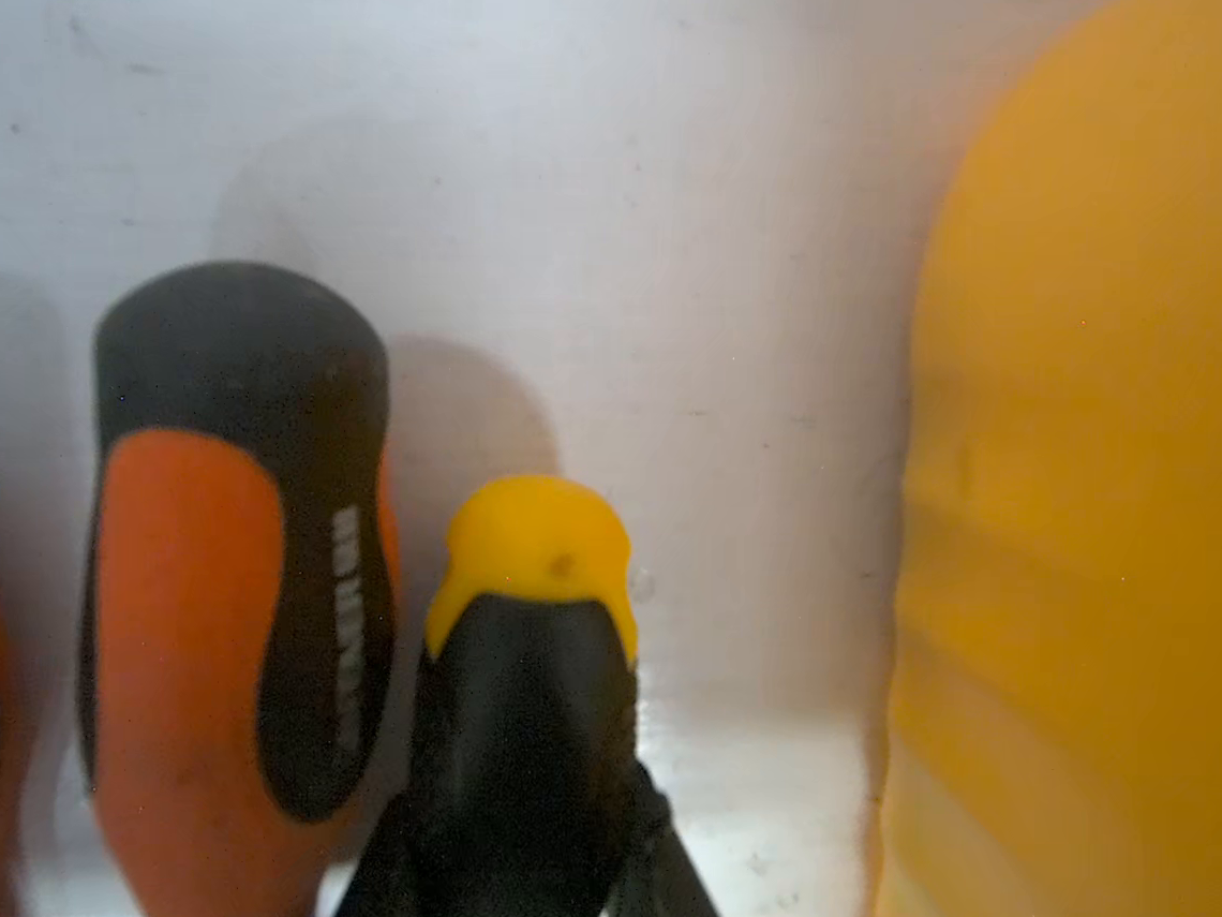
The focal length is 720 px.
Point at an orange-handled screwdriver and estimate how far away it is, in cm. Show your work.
Location: (244, 542)
Edges: (83, 659), (388, 674)
Span in pixels = √((388 - 83)² + (674 - 659)²) = 305 px
Physical span ≈ 2.7 cm
Distance from the camera = focal length × physical span / span in pixels = 720 × 2.7 / 305 = 6.4 cm
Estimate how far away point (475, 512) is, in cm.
7.8
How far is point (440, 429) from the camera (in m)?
0.089
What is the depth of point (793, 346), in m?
0.094
